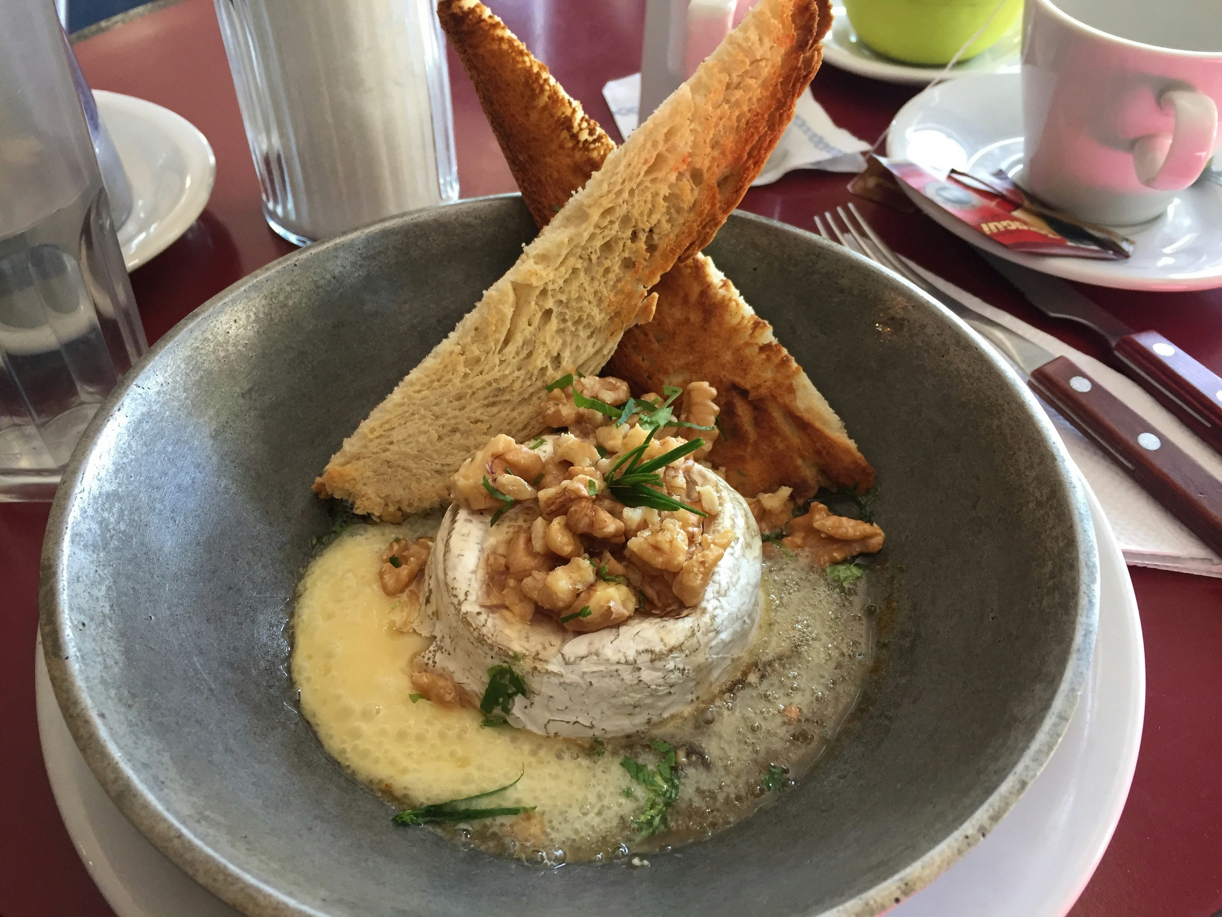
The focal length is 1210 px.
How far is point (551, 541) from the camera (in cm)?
26.1
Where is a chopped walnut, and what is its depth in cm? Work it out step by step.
Pixel: (831, 536)
Edge pixels: (790, 532), (882, 541)
Span in pixels = sqrt((882 - 790)^2 + (541 - 532)^2) = 92 px
Real span ≈ 2.3 cm
Depth = focal length * real span / span in pixels = 1210 * 2.3 / 92 = 30.2 cm
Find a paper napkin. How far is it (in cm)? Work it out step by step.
Pixel: (791, 147)
Edge pixels: (602, 96), (864, 159)
Span in pixels = sqrt((864 - 602)^2 + (159 - 96)^2) = 269 px
Real span ≈ 9.4 cm
Depth = focal length * real span / span in pixels = 1210 * 9.4 / 269 = 42.3 cm
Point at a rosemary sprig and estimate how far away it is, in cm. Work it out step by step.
Pixel: (648, 477)
Edge pixels: (607, 489), (703, 444)
Span in pixels = sqrt((703 - 607)^2 + (489 - 444)^2) = 106 px
Real span ≈ 2.4 cm
Depth = focal length * real span / span in pixels = 1210 * 2.4 / 106 = 27.4 cm
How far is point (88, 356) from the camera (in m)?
0.327
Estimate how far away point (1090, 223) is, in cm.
37.3
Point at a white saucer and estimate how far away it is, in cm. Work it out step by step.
Pixel: (157, 172)
Edge pixels: (143, 99), (167, 247)
Span in pixels = sqrt((167 - 143)^2 + (247 - 99)^2) = 150 px
Real span ≈ 4.7 cm
Depth = focal length * real span / span in pixels = 1210 * 4.7 / 150 = 37.9 cm
